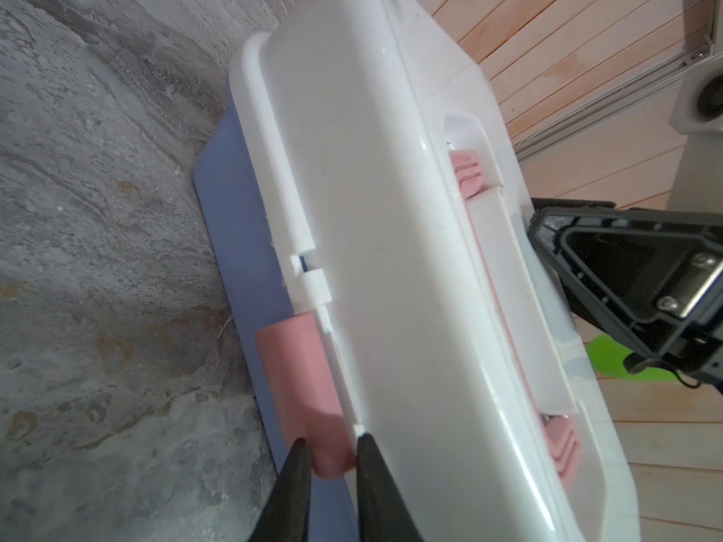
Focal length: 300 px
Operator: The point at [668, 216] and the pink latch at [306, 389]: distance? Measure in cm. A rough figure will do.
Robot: 18
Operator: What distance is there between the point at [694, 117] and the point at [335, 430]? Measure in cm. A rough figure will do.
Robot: 24
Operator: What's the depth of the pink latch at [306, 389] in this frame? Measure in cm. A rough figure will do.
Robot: 10
